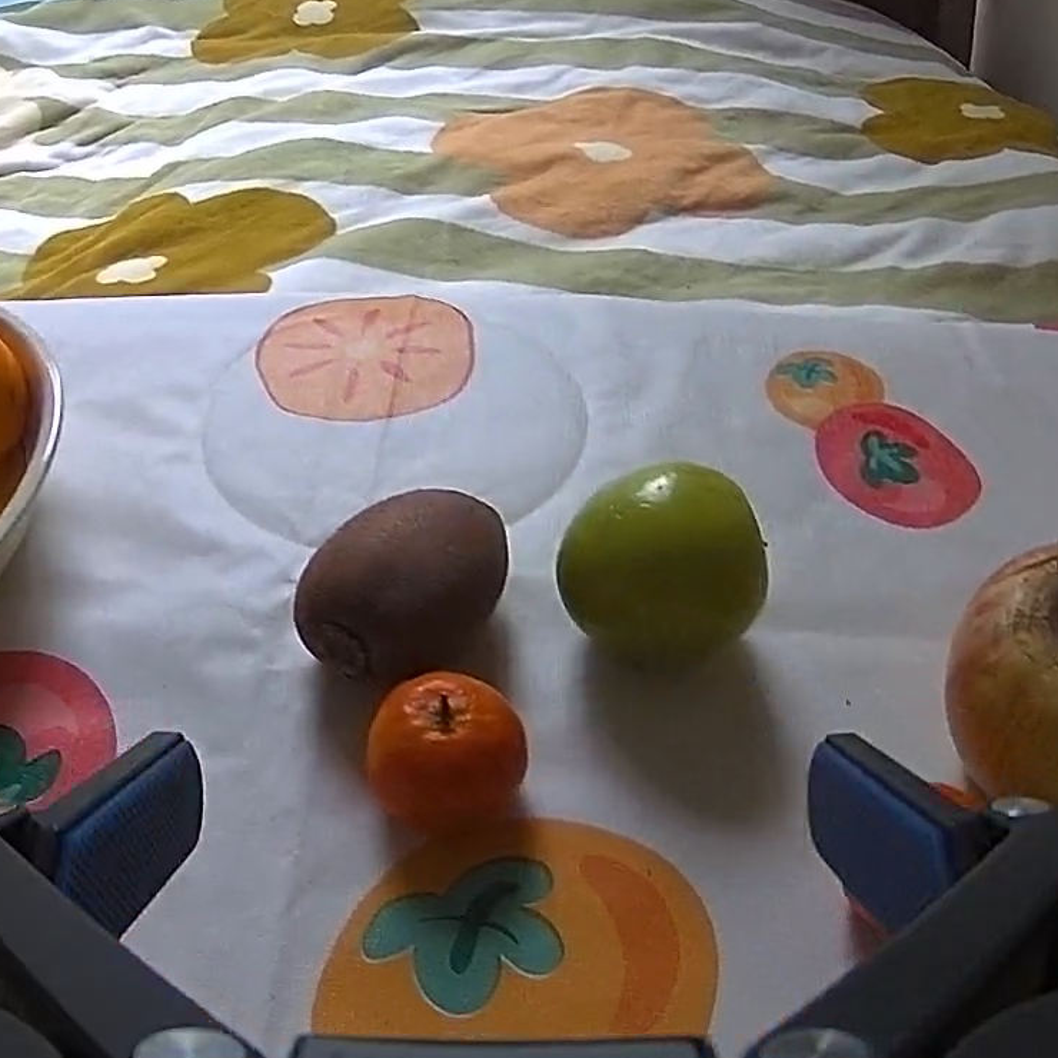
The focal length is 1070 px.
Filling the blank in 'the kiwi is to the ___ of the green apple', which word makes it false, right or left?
right
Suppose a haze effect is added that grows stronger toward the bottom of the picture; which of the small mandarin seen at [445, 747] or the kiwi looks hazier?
the small mandarin
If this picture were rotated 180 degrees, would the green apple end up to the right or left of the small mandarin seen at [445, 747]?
left
